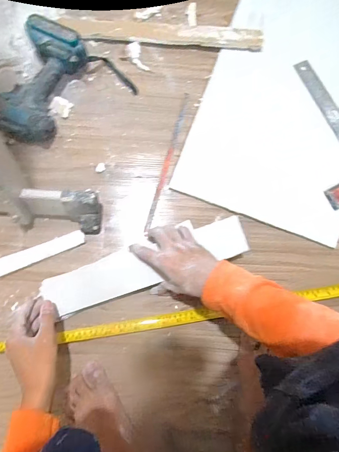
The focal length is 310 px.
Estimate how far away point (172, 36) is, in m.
0.619
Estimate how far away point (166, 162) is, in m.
0.594
